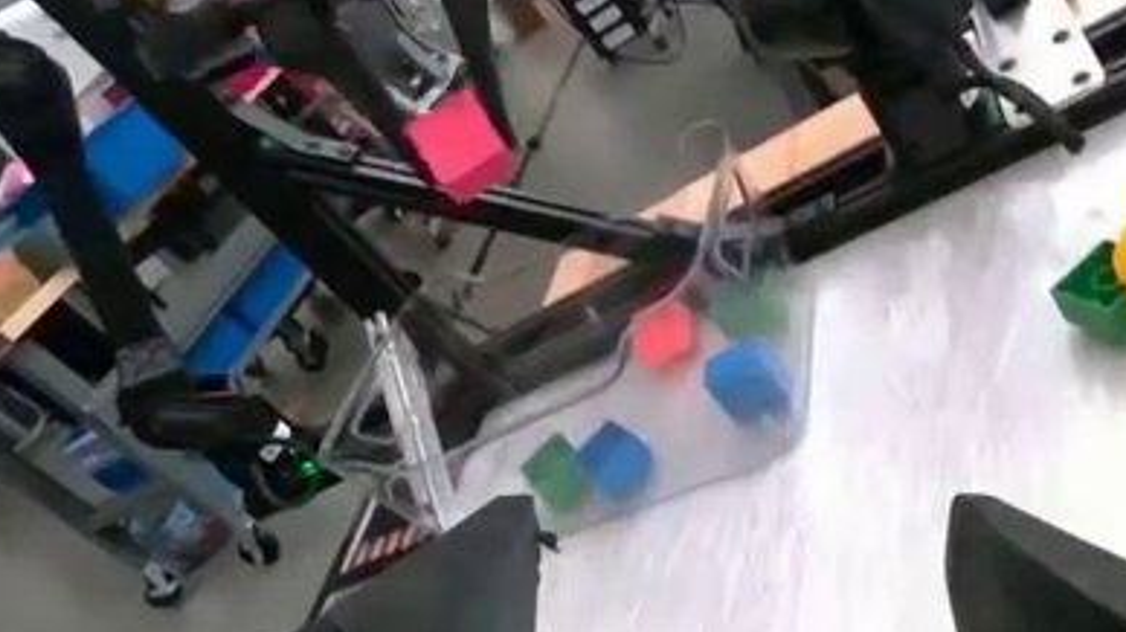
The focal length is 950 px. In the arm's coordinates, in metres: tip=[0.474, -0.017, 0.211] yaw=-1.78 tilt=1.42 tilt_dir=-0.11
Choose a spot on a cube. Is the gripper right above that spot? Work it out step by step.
Cube: at (459, 143)
Going straight down, the gripper lands: below the picture
Gap right in the picture ~ -0.093 m
Gap up in the picture ~ 0.286 m
Picture right, in the arm's axes = (cos(yaw), sin(yaw)) = (cos(-1.78), sin(-1.78)) = (-0.208, -0.978)
Picture up, in the arm's axes = (-sin(yaw), cos(yaw)) = (0.978, -0.208)
Move = gap right * picture right + gap up * picture up = -0.093 * (-0.208, -0.978) + 0.286 * (0.978, -0.208) = (0.299, 0.031) m
New position = tip + move = (0.474, -0.017) + (0.299, 0.031) = (0.773, 0.014) m
Distance to move = sqrt(0.299**2 + 0.031**2) = 0.301 m
Lined up (within 0.02 m)? 0.301 >= 0.02, so no
